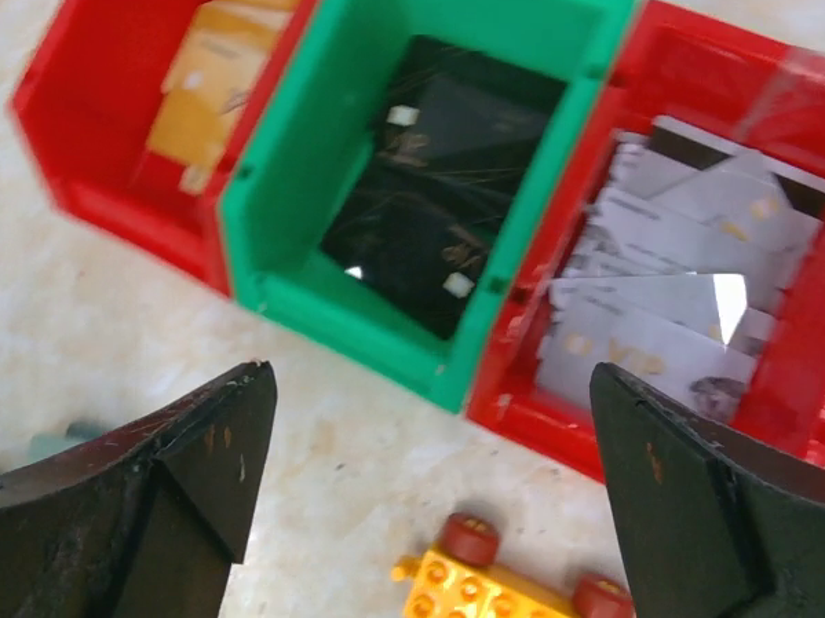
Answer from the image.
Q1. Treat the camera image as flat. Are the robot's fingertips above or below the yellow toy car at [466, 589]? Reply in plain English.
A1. In the camera image, the robot's fingertips are above the yellow toy car at [466, 589].

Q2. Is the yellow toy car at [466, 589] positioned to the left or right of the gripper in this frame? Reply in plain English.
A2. Should be right.

